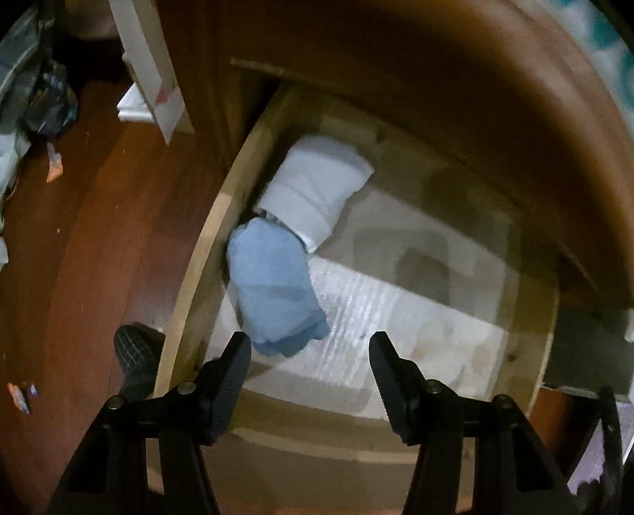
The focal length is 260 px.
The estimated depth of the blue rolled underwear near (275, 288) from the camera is 17 cm.
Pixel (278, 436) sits 14 cm from the camera.
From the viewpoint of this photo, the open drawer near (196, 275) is 14 cm away.
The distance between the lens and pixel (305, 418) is 18 cm.
